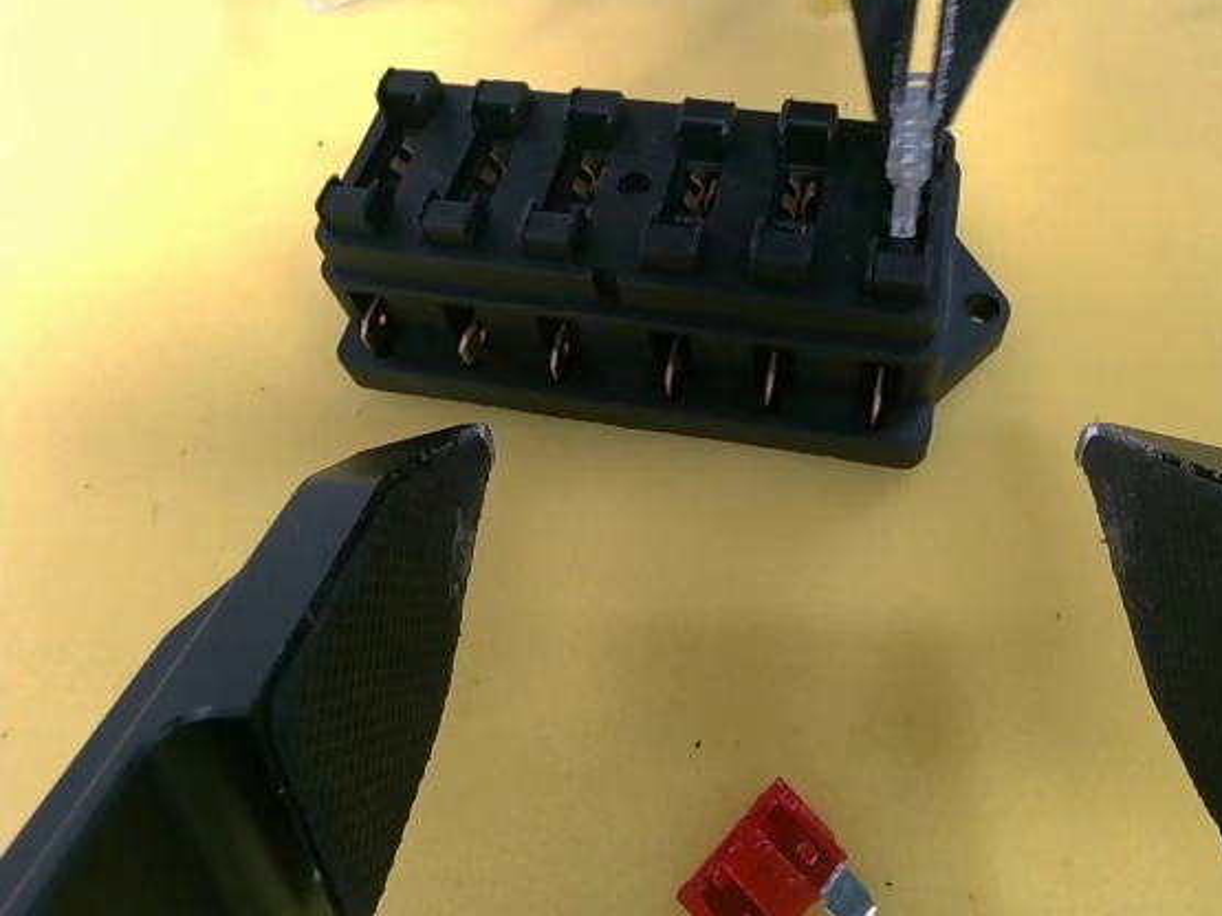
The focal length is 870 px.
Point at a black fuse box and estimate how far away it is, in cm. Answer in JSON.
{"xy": [688, 267], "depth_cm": 12.3}
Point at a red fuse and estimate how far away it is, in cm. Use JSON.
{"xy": [780, 862], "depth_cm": 11.3}
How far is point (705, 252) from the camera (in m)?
0.126
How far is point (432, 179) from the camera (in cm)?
13.7
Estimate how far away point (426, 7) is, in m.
0.194
